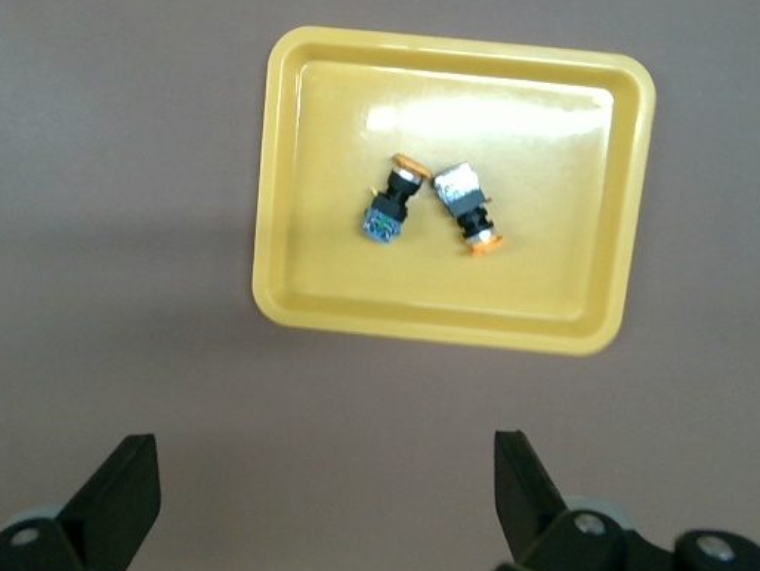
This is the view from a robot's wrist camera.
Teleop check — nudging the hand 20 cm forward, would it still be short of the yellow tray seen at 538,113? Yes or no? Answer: yes
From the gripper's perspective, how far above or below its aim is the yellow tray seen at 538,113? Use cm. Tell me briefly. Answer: 12.8 cm up in the tool frame.
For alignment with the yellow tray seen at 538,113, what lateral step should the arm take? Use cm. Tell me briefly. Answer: Roughly 17.2 cm right for the yellow tray seen at 538,113.
